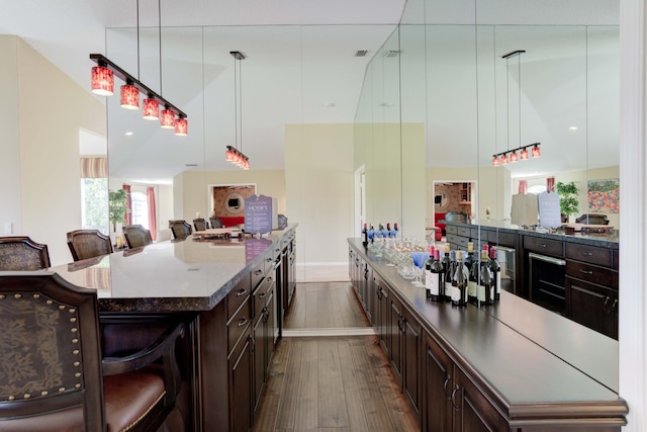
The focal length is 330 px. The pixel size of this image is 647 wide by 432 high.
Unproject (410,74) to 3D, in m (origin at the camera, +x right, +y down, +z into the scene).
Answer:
(0.84, -1.36, 3.17)

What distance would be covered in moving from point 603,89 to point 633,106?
94mm

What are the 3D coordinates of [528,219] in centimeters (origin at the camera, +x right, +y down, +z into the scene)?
(77, 1, 124)

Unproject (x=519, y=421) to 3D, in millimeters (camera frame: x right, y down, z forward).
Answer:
(506, 530, 852)

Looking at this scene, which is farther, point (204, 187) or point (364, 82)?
point (364, 82)

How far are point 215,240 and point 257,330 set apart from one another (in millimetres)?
1363

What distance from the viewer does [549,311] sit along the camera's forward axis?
132cm

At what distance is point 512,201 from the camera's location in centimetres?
133

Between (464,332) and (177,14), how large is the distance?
4.18 m

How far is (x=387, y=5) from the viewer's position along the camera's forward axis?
3443 millimetres

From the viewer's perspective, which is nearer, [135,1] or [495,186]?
[495,186]

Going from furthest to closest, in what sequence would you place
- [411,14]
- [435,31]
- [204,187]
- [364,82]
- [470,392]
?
[364,82], [204,187], [411,14], [435,31], [470,392]

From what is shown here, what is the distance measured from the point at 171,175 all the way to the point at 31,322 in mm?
3977

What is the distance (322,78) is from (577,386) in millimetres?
4496

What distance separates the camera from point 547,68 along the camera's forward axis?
108 centimetres

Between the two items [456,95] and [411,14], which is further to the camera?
[411,14]

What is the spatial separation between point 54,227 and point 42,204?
0.35m

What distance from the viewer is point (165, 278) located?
143 centimetres

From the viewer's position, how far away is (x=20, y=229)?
392 centimetres

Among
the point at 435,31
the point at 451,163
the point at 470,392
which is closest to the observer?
the point at 470,392

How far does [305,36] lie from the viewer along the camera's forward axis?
394cm

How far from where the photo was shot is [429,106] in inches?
97.7

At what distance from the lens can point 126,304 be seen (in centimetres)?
112
